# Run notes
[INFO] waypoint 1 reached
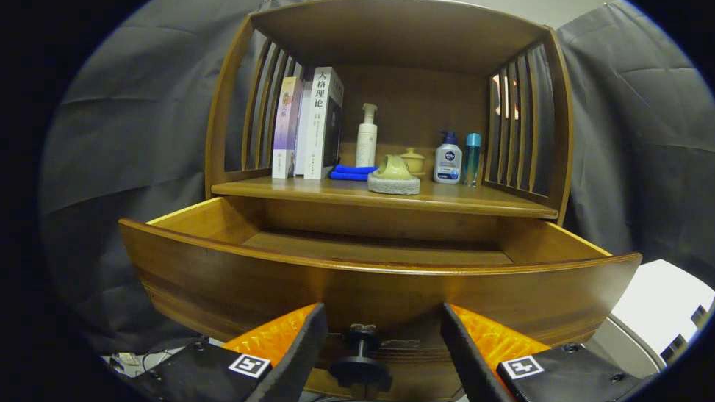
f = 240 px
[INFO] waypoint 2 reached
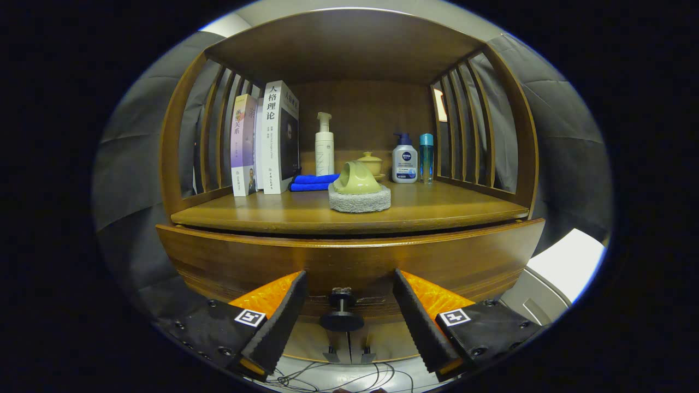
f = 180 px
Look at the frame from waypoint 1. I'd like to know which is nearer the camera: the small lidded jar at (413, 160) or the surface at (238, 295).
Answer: The surface at (238, 295).
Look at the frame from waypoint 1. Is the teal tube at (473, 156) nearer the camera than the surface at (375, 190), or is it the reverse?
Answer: The surface at (375, 190).
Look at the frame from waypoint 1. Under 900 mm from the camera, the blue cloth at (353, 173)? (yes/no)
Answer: Yes.
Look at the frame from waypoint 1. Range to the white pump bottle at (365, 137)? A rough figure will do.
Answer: 523 mm.
